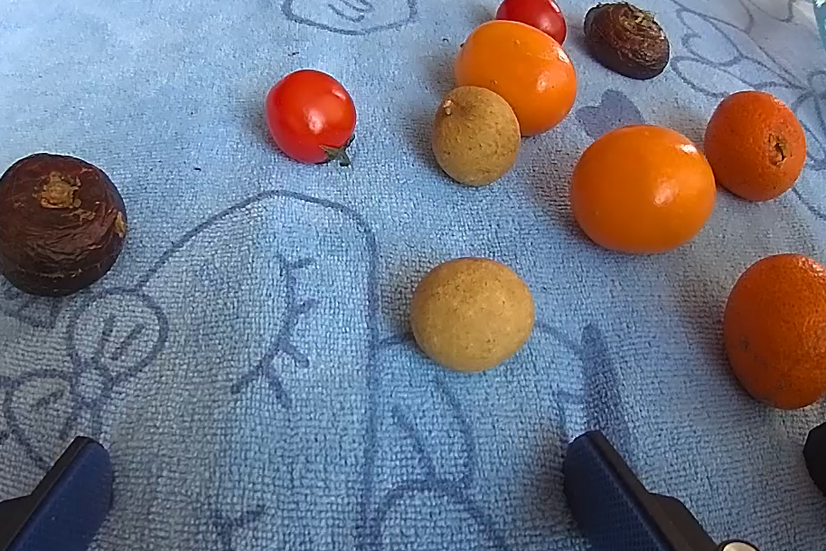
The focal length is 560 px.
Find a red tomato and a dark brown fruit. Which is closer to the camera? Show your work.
Red tomato: at (311, 115), depth ≈ 15.0 cm
Dark brown fruit: at (54, 225), depth ≈ 12.5 cm
Comparison: 12.5 < 15.0
Closer: dark brown fruit
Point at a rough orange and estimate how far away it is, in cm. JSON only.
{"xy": [787, 329], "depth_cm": 9.8}
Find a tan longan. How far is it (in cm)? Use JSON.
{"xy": [472, 312], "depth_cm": 11.1}
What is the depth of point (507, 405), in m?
0.12
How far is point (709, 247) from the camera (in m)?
0.14
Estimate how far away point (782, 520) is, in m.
0.09
